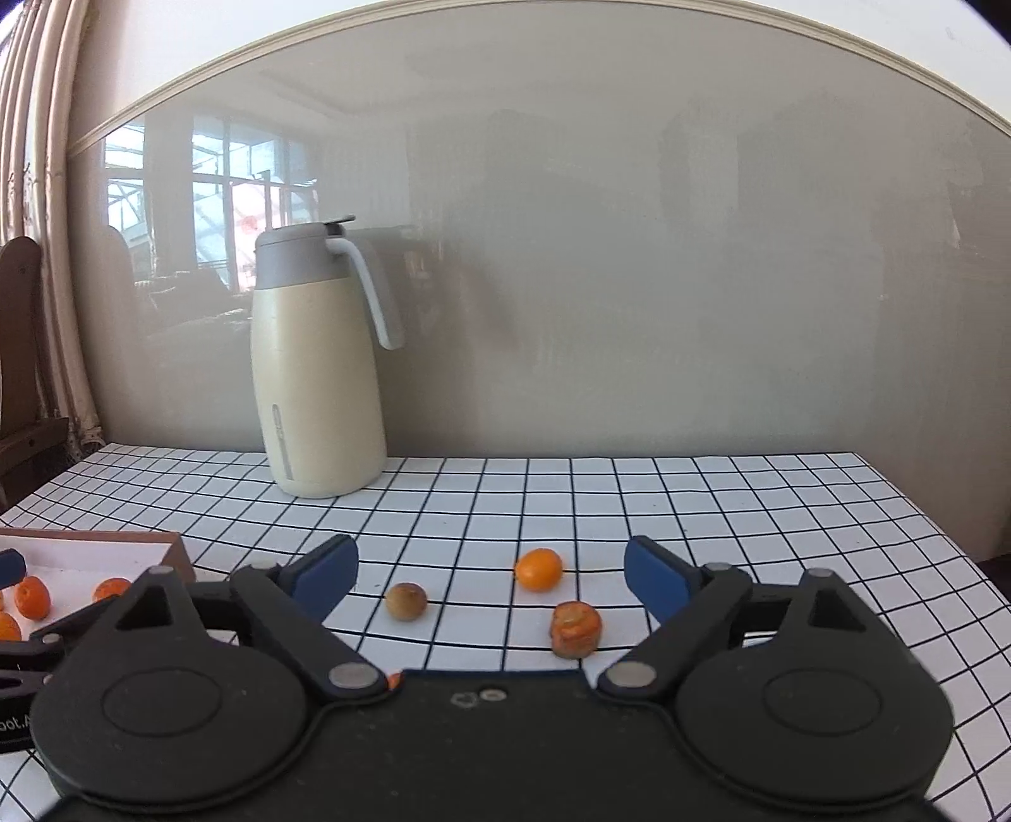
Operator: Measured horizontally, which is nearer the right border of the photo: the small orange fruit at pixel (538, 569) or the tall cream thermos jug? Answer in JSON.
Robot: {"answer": "the small orange fruit"}
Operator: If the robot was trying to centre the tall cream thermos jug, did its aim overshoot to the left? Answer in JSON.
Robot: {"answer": "no"}
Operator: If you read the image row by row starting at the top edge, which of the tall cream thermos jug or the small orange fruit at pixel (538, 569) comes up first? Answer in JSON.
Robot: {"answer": "the tall cream thermos jug"}
